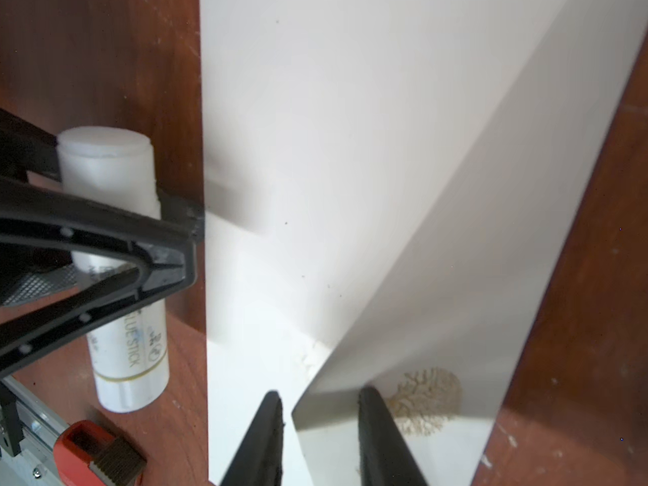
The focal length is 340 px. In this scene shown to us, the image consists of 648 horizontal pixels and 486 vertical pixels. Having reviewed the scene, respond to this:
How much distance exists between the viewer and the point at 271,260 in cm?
12.0

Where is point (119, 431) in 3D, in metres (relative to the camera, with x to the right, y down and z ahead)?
(-0.130, 0.112, 0.225)

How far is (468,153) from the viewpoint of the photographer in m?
0.081

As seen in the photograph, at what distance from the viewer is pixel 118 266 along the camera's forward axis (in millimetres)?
100

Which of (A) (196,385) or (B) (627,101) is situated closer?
(B) (627,101)

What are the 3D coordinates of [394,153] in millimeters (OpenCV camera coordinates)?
(18, -22, 88)

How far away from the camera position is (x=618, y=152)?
69mm

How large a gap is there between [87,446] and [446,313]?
24.7 centimetres

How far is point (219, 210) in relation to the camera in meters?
0.123

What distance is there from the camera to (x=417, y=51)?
78 mm

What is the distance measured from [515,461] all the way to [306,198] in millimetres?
94

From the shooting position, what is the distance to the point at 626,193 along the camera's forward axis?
71 millimetres

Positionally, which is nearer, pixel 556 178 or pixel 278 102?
pixel 556 178

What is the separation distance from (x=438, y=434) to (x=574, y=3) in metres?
0.111

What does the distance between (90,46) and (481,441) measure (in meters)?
0.189

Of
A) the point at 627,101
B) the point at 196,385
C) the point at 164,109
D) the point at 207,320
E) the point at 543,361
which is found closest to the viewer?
the point at 627,101

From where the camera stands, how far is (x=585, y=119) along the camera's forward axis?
2.74 inches

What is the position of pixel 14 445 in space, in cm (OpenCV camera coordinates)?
(-27.6, 16.8, 31.4)

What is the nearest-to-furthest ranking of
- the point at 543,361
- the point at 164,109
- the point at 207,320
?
the point at 543,361 → the point at 164,109 → the point at 207,320

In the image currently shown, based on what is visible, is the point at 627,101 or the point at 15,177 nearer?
the point at 627,101

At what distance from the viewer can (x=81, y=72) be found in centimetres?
13.3

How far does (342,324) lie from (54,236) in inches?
3.28

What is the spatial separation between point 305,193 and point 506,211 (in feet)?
0.180
